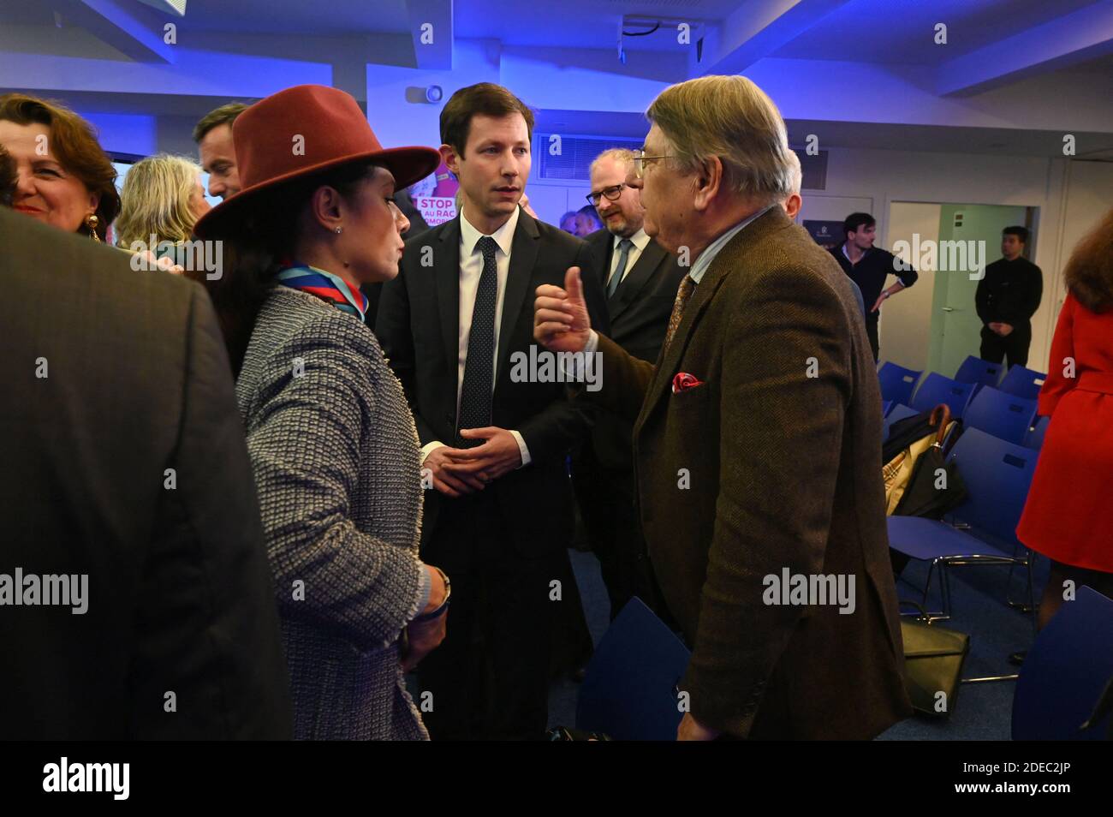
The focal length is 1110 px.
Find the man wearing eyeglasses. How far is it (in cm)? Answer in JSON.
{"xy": [642, 338], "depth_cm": 274.3}
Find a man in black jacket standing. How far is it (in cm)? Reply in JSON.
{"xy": [486, 420], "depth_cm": 229.5}
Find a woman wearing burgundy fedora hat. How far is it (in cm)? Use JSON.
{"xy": [329, 407], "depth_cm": 138.7}
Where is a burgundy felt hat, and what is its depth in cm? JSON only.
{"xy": [305, 149], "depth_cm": 153.0}
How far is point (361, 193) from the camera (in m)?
1.561
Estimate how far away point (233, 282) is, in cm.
147.9
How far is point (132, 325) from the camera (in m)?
0.938
